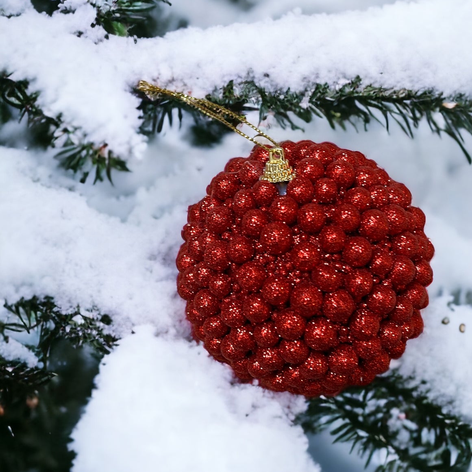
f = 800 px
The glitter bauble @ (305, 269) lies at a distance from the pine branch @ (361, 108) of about 74 millimetres.
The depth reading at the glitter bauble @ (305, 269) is 236 millimetres.
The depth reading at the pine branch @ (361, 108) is 281 millimetres.
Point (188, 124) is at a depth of 281 millimetres.
